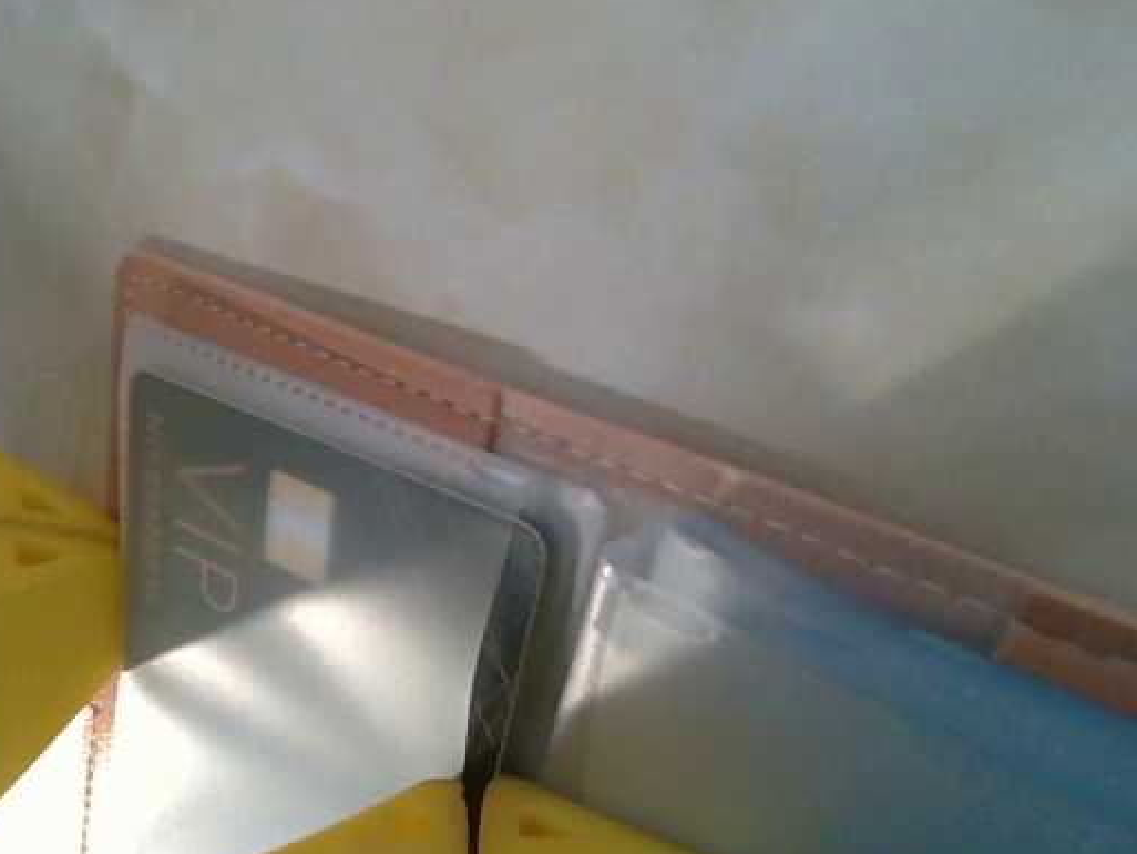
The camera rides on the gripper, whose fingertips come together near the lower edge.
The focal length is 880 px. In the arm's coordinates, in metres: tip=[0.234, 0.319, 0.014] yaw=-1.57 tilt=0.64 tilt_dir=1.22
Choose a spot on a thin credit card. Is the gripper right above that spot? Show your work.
Thin credit card: at (329, 611)
Going straight down, the gripper lands at: (493, 808)
Error right in the image ≈ -0.016 m
Error up in the image ≈ 0.023 m
Image right, in the arm's axes = (cos(yaw), sin(yaw)) = (cos(-1.57), sin(-1.57)) = (0.001, -1.000)
Image up, in the arm's axes = (-sin(yaw), cos(yaw)) = (1.000, 0.001)
Move = error right × image right + error up × image up = -0.016 × (0.001, -1.000) + 0.023 × (1.000, 0.001) = (0.023, 0.016) m
Goal = tip + move = (0.234, 0.319) + (0.023, 0.016) = (0.257, 0.335) m
Length of the move = √(0.023² + 0.016²) = 0.028 m
Lined up (within 0.02 m)? 0.028 ≥ 0.02, so no
